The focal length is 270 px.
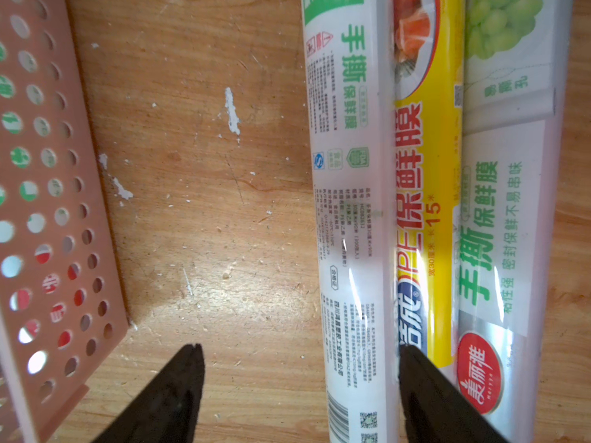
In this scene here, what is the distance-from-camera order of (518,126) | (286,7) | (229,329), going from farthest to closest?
1. (229,329)
2. (286,7)
3. (518,126)

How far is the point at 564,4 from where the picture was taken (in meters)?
0.119

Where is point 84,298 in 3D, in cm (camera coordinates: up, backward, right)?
(-4.1, -16.1, -12.2)

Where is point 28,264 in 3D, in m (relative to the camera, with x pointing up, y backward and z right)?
(-0.018, -0.127, -0.121)

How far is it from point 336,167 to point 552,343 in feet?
0.747

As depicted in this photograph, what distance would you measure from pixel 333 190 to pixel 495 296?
0.112m

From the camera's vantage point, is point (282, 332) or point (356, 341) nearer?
point (356, 341)

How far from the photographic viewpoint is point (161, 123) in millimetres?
177

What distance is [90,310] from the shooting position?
0.541 ft

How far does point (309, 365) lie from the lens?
21.1 cm

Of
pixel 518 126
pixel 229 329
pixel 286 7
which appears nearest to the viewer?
pixel 518 126

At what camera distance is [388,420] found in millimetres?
167

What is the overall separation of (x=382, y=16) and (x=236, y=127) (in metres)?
0.103

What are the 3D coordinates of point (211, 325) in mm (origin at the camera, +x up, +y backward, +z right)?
(-72, -205, -62)

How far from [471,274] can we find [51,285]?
23.1cm

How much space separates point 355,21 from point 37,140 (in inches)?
6.51

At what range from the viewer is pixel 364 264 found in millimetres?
144

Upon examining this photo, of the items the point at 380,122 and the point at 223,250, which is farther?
the point at 223,250

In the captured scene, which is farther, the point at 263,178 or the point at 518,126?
the point at 263,178

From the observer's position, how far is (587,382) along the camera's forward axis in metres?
0.212

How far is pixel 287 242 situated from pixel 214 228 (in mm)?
52

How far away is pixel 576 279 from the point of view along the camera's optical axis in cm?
19.5

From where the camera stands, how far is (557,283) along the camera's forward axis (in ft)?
0.643
